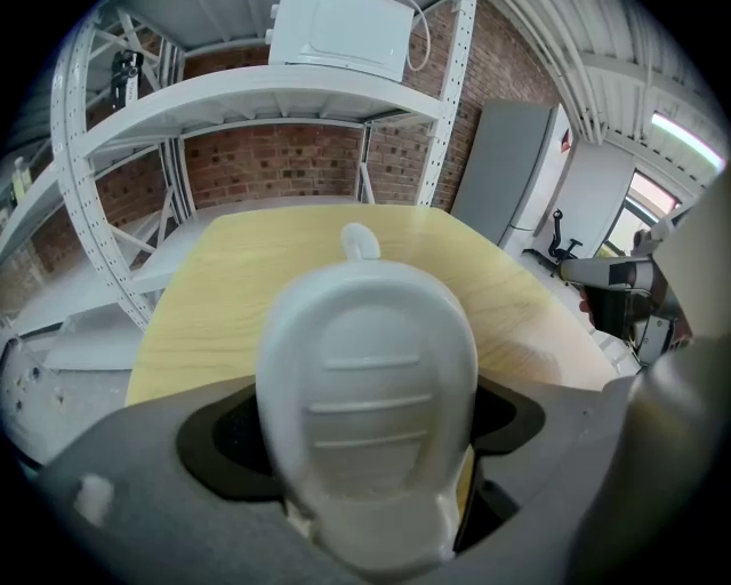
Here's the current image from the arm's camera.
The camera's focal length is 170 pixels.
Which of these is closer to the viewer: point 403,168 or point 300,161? Point 300,161
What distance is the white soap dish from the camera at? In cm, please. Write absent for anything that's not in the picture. 7.7 centimetres
